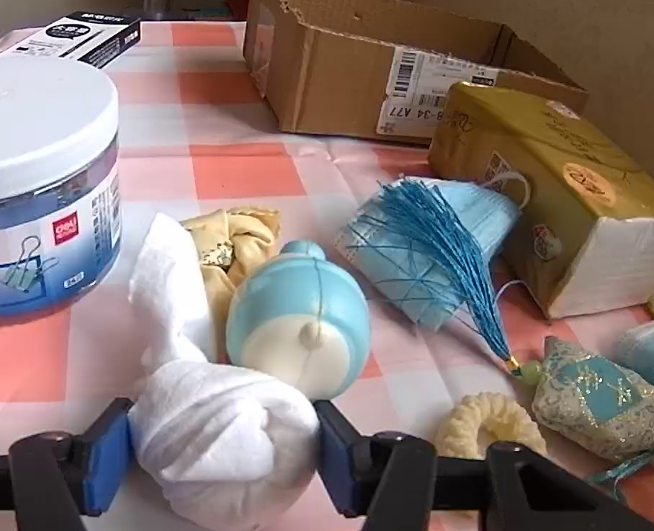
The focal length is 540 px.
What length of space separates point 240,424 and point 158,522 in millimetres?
47

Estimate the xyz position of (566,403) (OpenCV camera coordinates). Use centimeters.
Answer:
(9.1, 5.0, 18.2)

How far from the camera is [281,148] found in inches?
11.98

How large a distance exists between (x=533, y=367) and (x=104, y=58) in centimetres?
35.0

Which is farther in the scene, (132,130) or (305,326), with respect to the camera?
(132,130)

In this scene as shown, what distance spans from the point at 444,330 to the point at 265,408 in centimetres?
11.5

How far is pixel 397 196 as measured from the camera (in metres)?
0.224

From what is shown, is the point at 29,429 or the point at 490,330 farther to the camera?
the point at 490,330

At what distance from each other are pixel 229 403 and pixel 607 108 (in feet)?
1.712

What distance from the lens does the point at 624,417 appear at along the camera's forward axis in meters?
0.178

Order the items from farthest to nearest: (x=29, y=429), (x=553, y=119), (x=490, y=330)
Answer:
(x=553, y=119)
(x=490, y=330)
(x=29, y=429)

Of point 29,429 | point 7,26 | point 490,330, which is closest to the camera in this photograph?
point 29,429

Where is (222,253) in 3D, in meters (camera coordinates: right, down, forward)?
(-0.038, -0.004, 0.194)

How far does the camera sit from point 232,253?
0.651 ft

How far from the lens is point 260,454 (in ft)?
0.386

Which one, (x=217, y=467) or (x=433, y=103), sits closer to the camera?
(x=217, y=467)

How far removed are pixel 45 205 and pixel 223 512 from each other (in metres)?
0.109

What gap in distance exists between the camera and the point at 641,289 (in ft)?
0.837

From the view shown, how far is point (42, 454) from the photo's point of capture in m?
0.083

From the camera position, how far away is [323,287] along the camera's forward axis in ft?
0.513

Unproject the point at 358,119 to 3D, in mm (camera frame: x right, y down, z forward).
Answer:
(21, -88, 317)

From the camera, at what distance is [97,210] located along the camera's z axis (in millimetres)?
178

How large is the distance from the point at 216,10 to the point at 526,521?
4.047 ft
